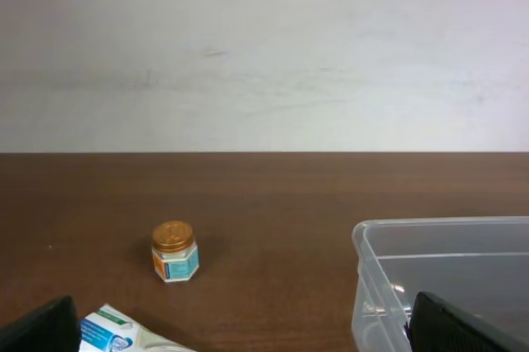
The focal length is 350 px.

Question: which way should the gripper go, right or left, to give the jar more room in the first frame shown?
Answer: right

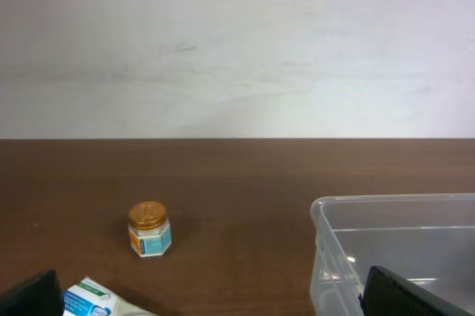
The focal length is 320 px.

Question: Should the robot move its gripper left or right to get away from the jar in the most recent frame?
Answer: right

